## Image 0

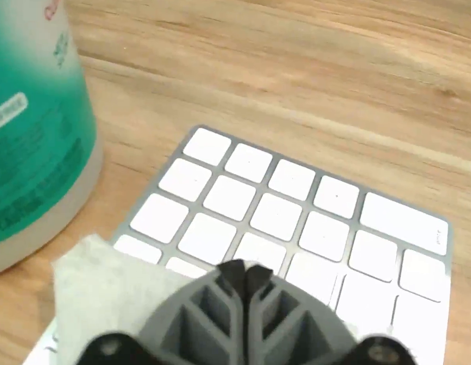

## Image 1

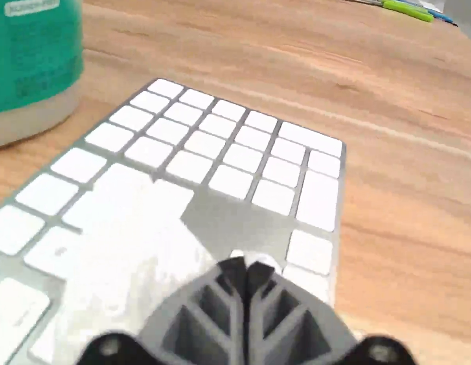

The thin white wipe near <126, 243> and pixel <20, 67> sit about 8 centimeters from each other.
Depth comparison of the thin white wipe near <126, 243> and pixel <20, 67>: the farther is pixel <20, 67>.
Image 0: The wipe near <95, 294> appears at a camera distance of 11 centimeters.
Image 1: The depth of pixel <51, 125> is 17 centimeters.
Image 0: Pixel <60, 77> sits 11 centimeters from the camera.
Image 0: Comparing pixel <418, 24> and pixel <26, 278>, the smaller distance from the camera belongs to pixel <26, 278>.
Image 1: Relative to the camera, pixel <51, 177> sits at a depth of 14 centimeters.
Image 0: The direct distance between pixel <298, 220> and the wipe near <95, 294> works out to 7 centimeters.
